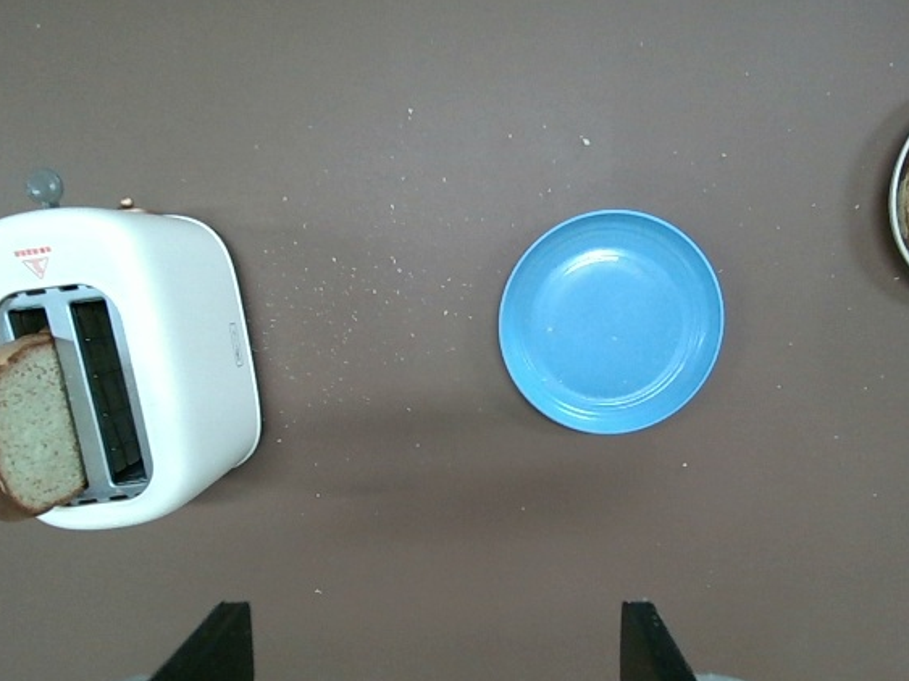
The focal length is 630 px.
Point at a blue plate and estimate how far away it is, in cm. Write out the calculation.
Location: (611, 318)
Endpoints: (499, 321), (722, 321)
Size in pixels = 722 − 499 = 223 px
Real size ≈ 19.7 cm
Depth = focal length × real size ÷ size in pixels = 630 × 19.7 ÷ 223 = 55.7 cm
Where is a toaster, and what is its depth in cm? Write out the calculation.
Location: (134, 291)
Endpoints: (82, 208), (147, 519)
Size in pixels = √((147 − 82)² + (519 − 208)²) = 318 px
Real size ≈ 21.3 cm
Depth = focal length × real size ÷ size in pixels = 630 × 21.3 ÷ 318 = 42.2 cm
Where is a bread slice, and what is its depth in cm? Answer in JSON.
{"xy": [18, 452], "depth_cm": 37.3}
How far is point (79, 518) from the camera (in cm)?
43.1
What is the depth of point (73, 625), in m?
0.625
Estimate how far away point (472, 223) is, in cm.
55.8
